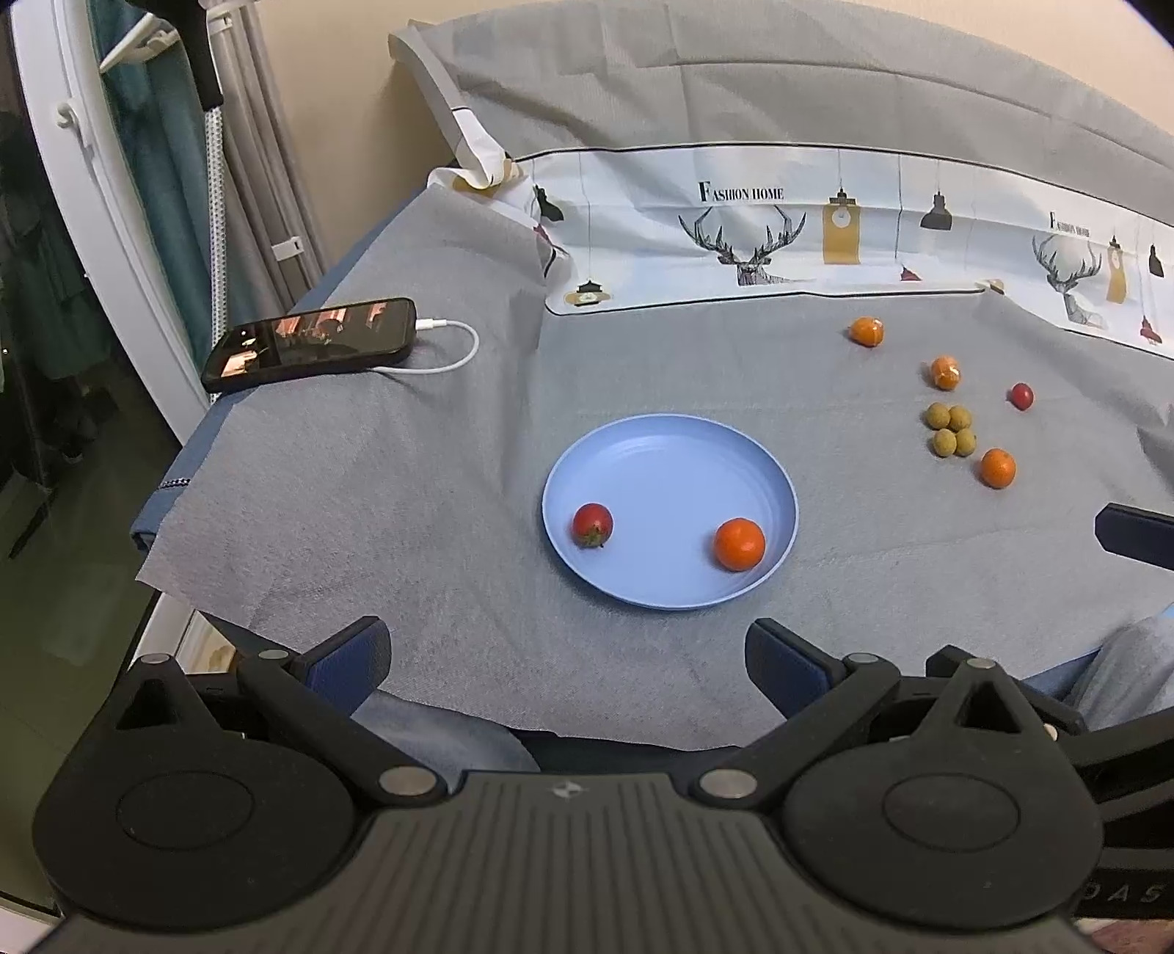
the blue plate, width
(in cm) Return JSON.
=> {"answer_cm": 20}
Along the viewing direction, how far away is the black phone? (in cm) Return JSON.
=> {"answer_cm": 35}
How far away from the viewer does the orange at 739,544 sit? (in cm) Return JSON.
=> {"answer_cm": 38}
